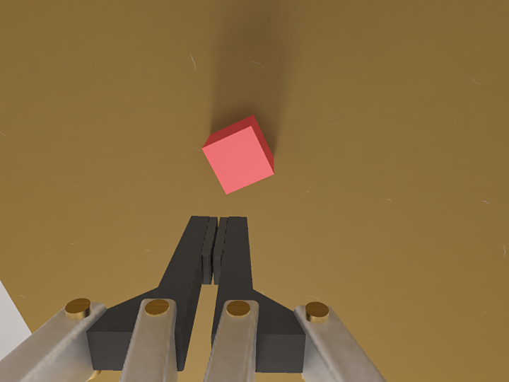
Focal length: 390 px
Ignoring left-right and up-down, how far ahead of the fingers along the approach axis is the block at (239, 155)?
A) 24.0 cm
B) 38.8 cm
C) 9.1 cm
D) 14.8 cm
C
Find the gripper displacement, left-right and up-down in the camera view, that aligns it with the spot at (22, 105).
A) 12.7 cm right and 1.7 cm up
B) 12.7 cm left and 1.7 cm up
B
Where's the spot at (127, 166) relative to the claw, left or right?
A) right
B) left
B
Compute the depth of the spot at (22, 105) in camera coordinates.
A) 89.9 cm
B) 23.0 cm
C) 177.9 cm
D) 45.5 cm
B
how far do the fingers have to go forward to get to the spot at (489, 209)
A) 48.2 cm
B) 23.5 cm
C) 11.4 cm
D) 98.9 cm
C
